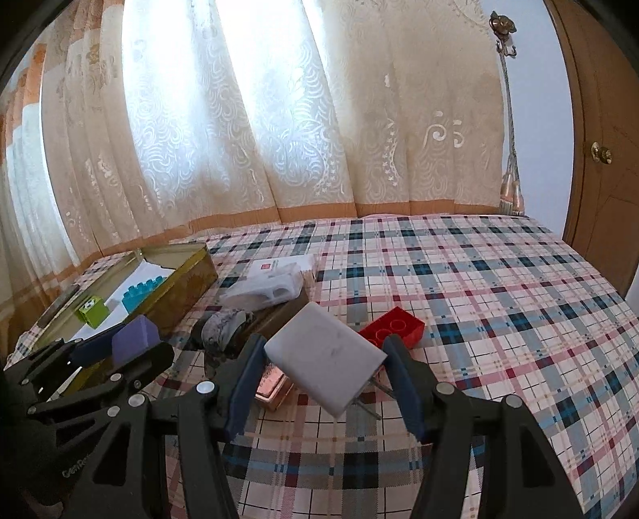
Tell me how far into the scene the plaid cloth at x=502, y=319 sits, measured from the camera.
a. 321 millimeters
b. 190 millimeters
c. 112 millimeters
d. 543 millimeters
b.
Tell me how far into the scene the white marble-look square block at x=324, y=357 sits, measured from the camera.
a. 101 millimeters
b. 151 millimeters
a.
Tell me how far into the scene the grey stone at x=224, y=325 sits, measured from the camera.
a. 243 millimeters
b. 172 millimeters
b.
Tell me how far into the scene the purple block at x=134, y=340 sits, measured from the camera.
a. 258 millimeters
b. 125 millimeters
b.
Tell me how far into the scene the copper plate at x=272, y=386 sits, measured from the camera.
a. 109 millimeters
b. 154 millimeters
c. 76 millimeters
b.
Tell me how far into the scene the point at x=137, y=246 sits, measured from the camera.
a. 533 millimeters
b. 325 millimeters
a.
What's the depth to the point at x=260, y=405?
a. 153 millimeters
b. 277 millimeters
a.
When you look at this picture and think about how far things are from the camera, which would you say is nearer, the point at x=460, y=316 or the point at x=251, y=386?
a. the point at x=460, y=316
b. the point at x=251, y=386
b.
